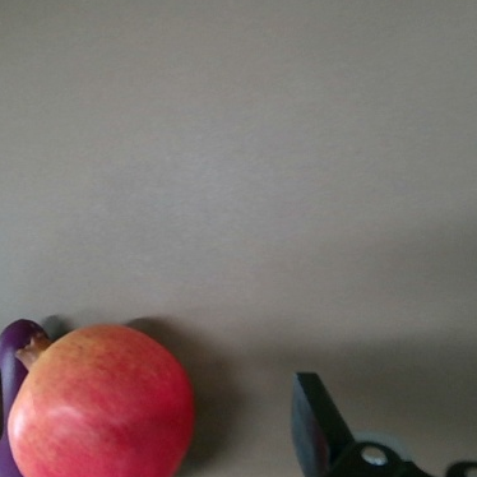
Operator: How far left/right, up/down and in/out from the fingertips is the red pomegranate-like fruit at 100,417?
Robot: left: 21mm, then down: 25mm, then forward: 21mm
